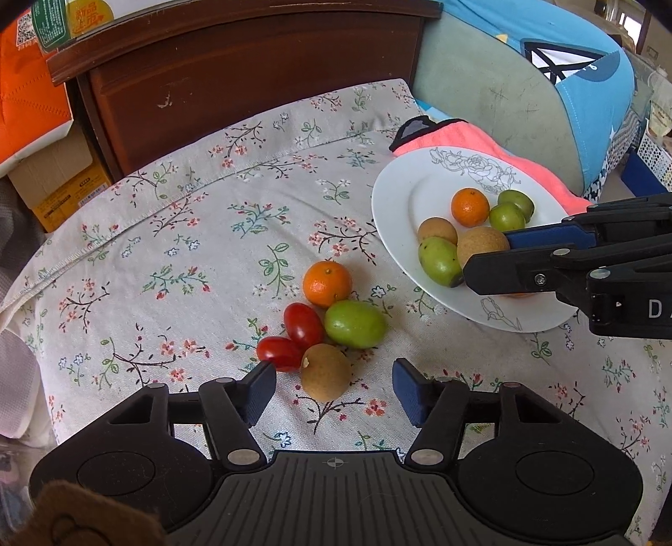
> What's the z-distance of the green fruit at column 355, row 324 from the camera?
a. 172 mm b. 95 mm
a.
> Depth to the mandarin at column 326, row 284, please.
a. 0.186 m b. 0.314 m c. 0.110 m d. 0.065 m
a.
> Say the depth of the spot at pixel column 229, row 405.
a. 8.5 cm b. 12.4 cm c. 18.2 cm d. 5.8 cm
a.
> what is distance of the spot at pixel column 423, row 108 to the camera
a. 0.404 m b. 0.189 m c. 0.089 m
a.
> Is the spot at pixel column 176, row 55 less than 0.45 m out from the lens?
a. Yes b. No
a.
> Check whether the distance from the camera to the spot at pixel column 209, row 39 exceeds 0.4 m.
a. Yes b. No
b.
